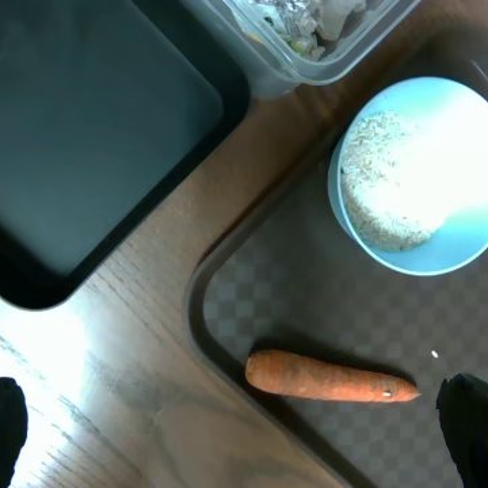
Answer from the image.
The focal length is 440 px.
(1) Would turning the camera to the right make the light blue cup drift toward the edge of the frame?
Solution: no
(2) To find the light blue cup in a copy of this photo rotated 180 degrees, should you look on the left or right?
Solution: left
